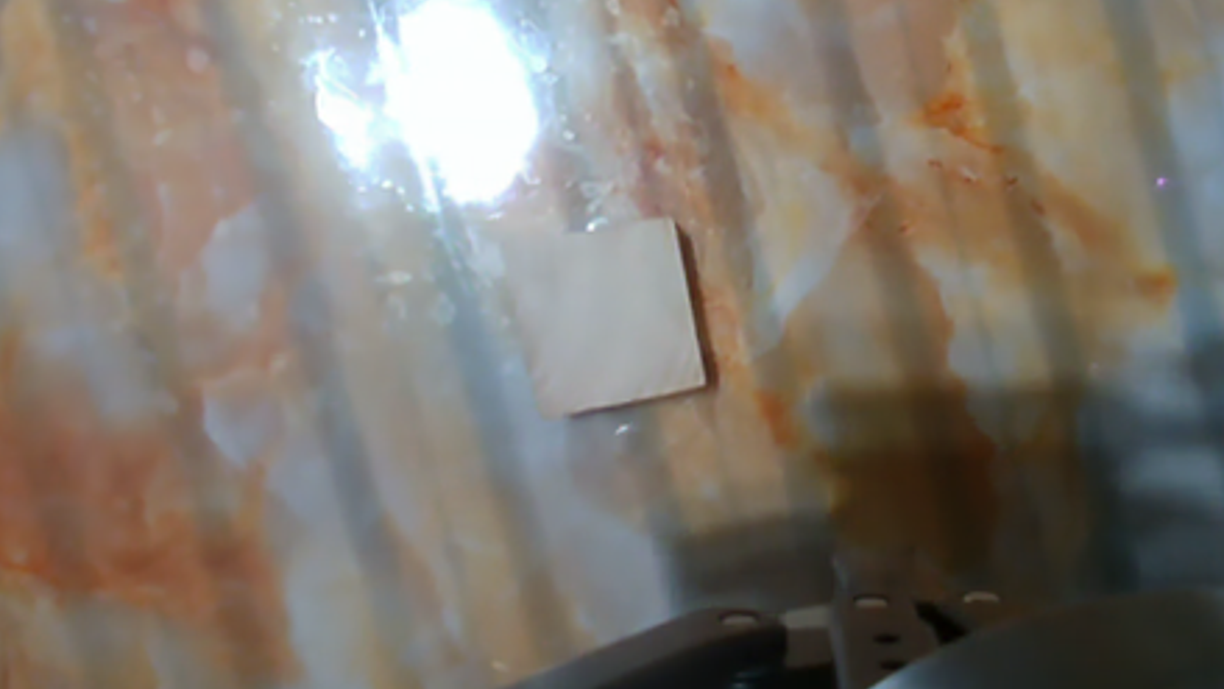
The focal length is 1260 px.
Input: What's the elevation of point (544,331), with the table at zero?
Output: 5.1 cm
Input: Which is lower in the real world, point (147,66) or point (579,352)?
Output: point (147,66)
